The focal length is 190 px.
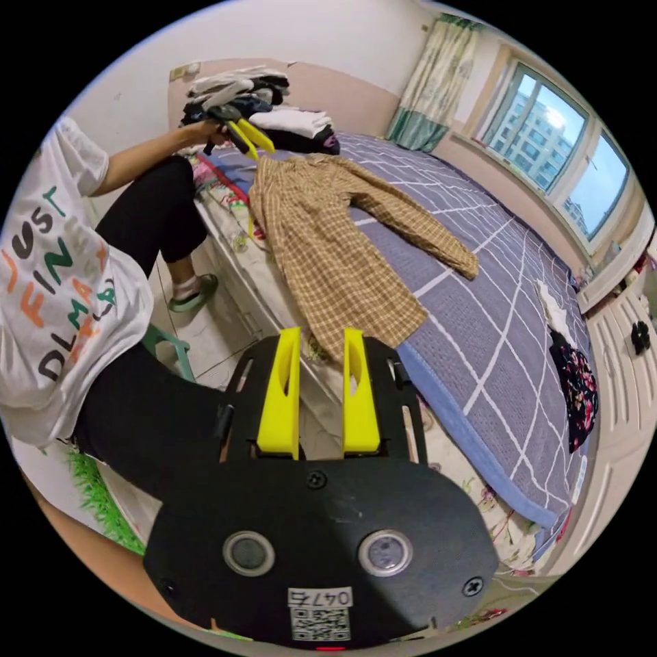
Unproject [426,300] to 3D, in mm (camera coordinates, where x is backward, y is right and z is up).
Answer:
(-323, 175, 57)

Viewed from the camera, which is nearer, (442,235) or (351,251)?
(351,251)

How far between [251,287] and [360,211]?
31.5 cm

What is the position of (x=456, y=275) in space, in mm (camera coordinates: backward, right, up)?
(-389, 299, 135)

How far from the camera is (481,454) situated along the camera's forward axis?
21.4cm

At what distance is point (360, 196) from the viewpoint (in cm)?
38.2

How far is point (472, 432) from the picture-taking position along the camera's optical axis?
229 mm

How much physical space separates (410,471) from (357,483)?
16 mm

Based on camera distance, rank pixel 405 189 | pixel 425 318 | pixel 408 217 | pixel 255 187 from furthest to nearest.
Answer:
pixel 405 189, pixel 408 217, pixel 255 187, pixel 425 318

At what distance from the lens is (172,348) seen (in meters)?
0.671

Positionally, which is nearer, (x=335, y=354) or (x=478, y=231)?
(x=335, y=354)

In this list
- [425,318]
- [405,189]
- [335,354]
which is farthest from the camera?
[405,189]

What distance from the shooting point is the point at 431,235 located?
43.2cm

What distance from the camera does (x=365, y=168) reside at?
1.978 feet

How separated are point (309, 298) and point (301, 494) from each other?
0.252 m

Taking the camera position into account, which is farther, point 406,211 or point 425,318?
point 406,211

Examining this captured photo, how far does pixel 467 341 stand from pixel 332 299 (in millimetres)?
261

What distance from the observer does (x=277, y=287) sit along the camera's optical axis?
28.5 centimetres

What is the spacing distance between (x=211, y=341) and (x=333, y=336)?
2.278 ft

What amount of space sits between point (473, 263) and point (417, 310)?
1.098 ft

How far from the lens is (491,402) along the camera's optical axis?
0.259m

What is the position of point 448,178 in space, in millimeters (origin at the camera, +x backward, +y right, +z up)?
(-1006, 889, 1152)

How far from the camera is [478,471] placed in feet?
0.677
